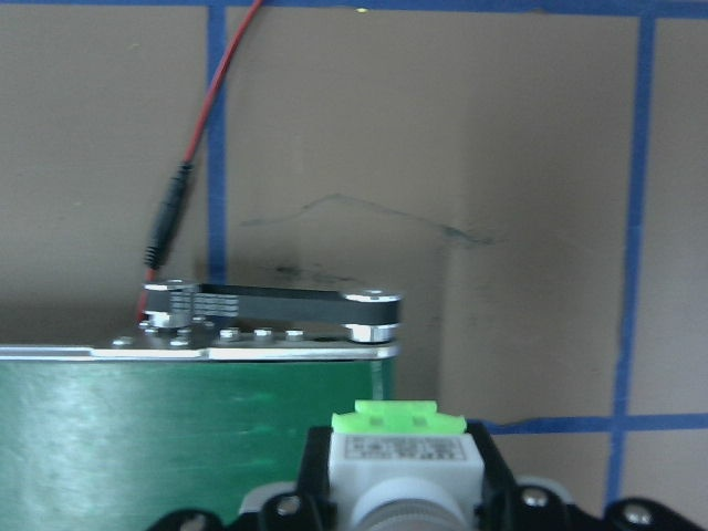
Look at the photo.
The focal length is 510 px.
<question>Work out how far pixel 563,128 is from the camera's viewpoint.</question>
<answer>10.9 in</answer>
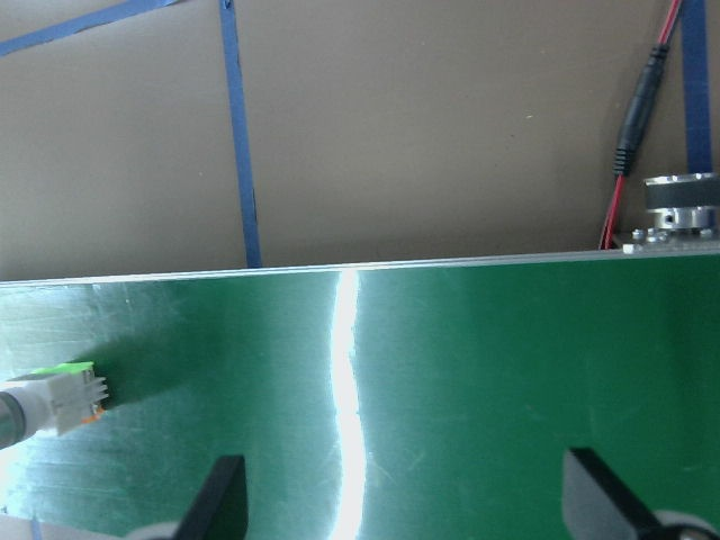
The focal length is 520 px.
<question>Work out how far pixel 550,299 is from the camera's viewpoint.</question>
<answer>8.2 in</answer>
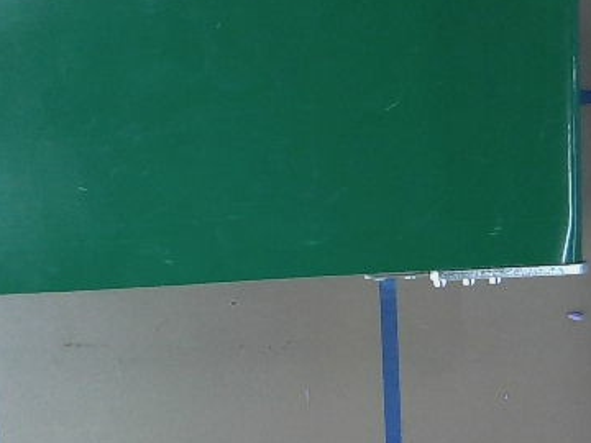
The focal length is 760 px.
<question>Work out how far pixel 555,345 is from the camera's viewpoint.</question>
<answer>18.6 in</answer>
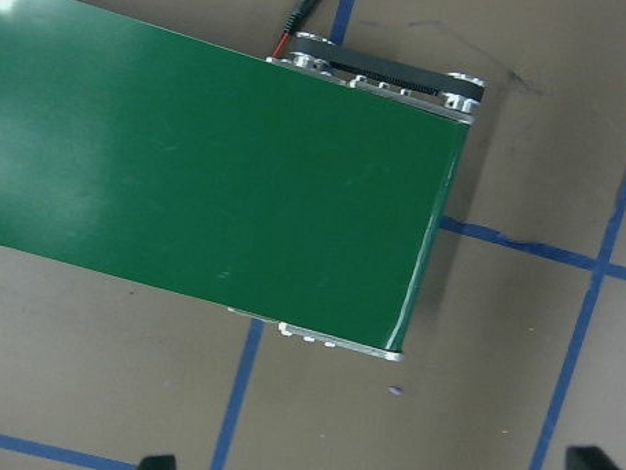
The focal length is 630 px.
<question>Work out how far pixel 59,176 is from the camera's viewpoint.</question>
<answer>14.9 in</answer>
